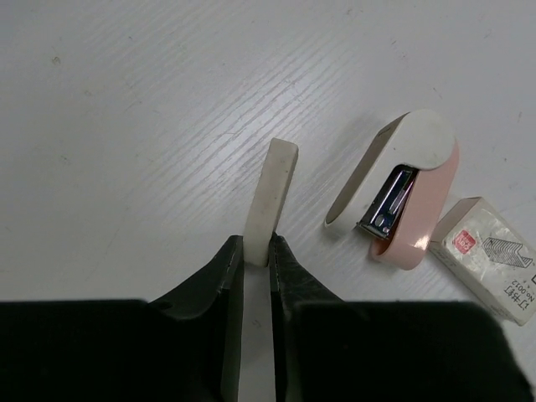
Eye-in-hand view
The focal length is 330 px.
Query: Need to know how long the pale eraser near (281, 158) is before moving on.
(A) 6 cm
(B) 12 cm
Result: A
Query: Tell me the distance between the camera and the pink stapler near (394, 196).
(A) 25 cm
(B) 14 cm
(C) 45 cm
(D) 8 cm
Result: B
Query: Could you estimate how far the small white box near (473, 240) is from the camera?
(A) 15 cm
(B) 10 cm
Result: A
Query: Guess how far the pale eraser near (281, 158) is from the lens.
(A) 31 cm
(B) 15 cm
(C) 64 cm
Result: B
